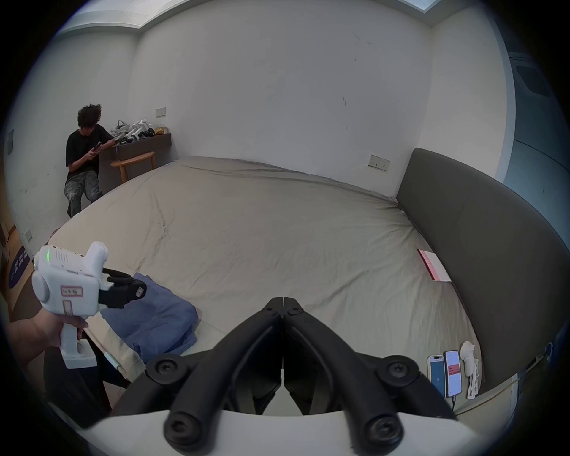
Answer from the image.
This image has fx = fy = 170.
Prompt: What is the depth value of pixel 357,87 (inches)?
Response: 34.9in

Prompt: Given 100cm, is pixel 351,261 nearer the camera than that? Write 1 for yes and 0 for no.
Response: 1

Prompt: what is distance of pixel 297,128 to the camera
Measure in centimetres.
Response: 116.8cm

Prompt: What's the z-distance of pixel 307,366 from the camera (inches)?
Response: 2.4in

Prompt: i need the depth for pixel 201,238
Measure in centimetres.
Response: 53.3cm

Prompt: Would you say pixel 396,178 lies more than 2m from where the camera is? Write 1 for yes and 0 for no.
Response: 0

